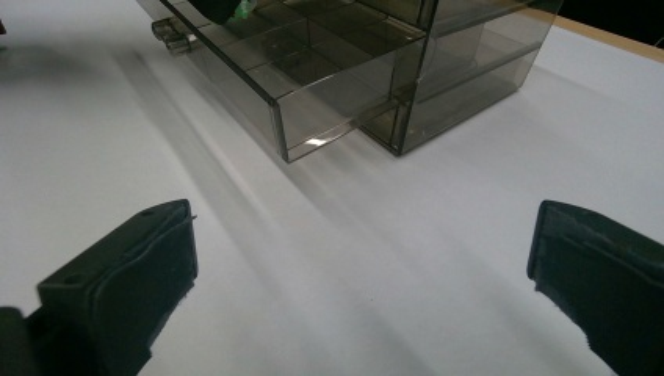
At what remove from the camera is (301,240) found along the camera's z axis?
155 millimetres

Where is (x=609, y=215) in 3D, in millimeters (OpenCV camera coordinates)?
(142, 14, 172)

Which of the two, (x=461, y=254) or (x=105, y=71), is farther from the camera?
(x=105, y=71)

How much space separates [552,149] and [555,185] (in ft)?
0.112

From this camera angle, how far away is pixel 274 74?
0.837 feet

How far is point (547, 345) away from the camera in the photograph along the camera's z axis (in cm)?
12.5

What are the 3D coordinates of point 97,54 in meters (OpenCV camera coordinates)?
(-0.190, -0.109, 0.276)

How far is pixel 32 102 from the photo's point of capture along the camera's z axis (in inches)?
8.88

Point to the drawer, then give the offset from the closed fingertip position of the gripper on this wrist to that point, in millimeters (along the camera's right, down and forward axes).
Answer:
(313, 86), offset (-16, -46, 21)

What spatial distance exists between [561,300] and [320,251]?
9.3cm

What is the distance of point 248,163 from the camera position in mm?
190

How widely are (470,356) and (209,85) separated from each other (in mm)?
230

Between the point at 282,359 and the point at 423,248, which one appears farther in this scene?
the point at 423,248

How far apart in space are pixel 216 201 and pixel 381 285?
0.294 feet

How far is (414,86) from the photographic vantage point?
165 millimetres

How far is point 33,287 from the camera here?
13.2cm

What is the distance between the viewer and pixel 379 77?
154 mm
